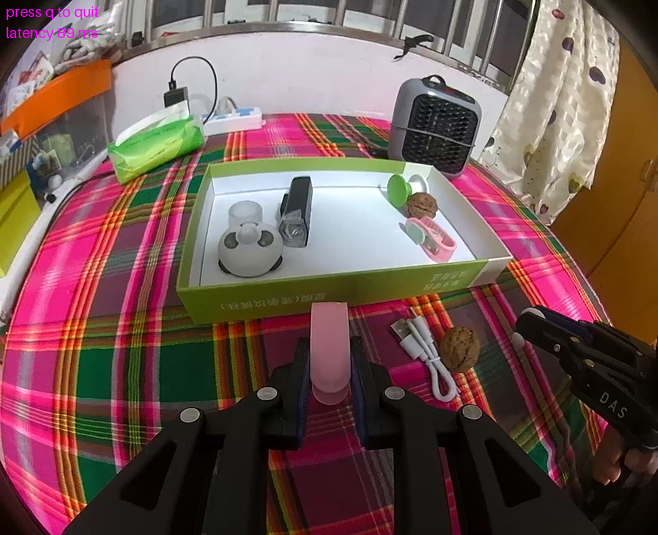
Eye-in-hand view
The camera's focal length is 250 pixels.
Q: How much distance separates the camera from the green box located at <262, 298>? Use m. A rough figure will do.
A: 0.13 meters
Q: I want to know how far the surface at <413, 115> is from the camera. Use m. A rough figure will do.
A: 0.25 meters
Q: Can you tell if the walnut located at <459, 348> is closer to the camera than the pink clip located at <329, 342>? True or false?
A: False
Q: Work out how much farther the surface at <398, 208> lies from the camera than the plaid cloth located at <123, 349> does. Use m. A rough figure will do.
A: 0.12 meters
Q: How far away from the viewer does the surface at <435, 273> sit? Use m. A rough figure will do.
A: 0.15 meters
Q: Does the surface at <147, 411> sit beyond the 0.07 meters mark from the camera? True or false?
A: True
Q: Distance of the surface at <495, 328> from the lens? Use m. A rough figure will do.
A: 0.17 meters
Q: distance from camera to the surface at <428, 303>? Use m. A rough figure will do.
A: 0.17 meters
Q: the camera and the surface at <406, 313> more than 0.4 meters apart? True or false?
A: False
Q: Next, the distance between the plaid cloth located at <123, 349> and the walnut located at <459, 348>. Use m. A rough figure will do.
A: 0.21 meters
